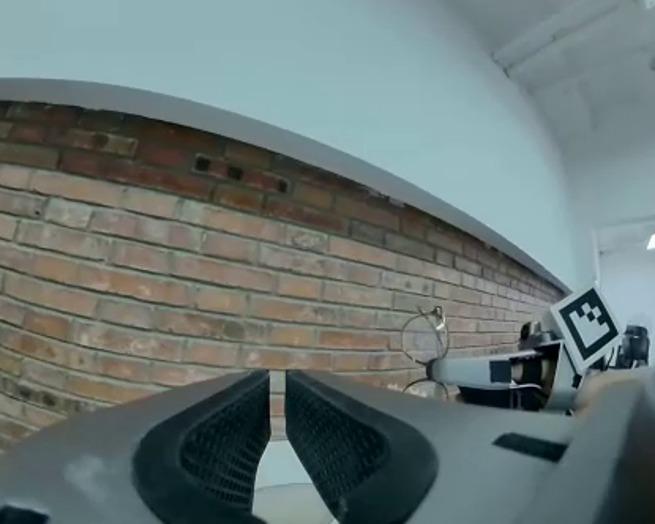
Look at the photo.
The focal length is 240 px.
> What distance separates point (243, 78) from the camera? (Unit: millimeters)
363 millimeters.
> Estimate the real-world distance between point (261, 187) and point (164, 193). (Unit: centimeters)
21.5 centimeters.
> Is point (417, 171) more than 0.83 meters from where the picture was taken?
No.
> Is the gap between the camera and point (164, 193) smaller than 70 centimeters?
Yes.
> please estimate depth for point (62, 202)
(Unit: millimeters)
285 millimeters.
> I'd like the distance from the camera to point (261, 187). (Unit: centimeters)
51.6 centimeters.
